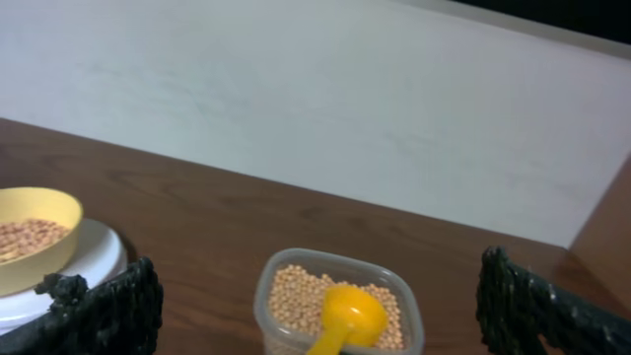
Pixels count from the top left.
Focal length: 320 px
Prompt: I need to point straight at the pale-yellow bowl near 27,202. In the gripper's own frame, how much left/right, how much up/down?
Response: Left 0.300 m / down 0.092 m.

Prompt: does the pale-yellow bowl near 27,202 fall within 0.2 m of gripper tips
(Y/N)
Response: N.

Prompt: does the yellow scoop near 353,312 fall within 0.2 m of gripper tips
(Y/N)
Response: N.

